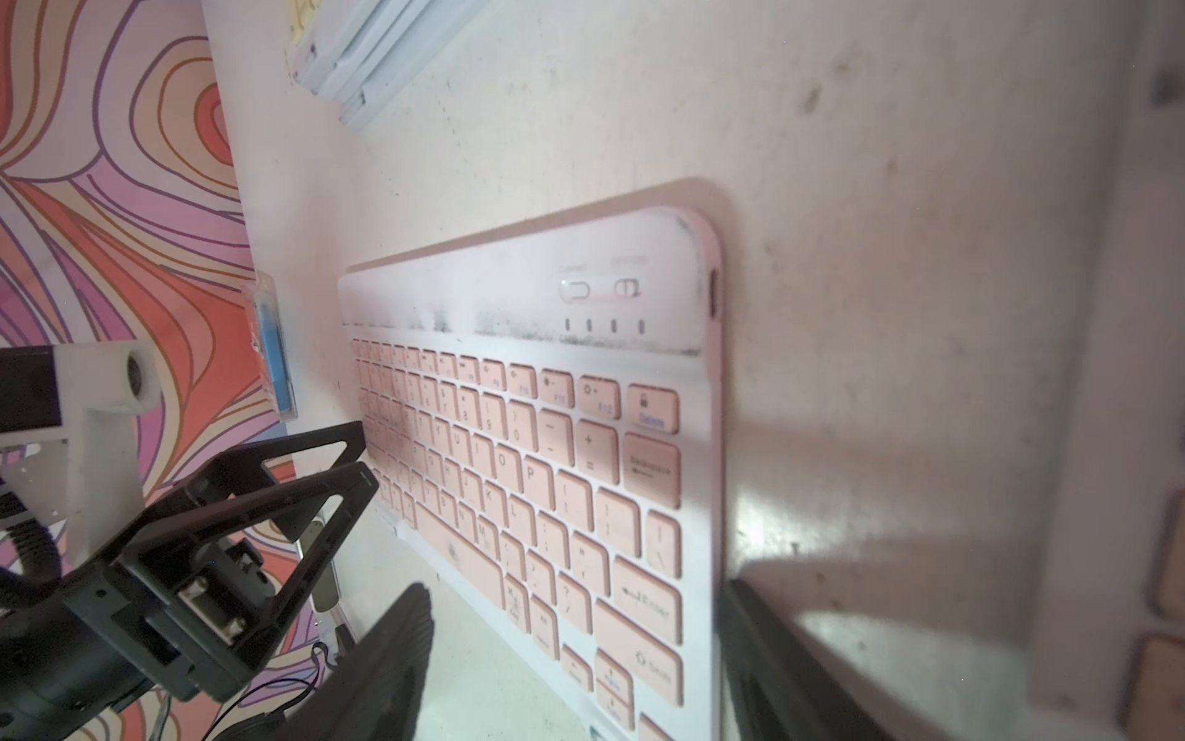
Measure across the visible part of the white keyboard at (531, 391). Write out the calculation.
Real size ≈ 15.6 cm
Edges: (528, 234), (537, 672)
Size in the image = √((537 - 528)² + (672 - 234)²) = 438 px
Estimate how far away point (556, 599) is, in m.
0.15
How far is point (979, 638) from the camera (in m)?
0.07
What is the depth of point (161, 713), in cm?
54.9
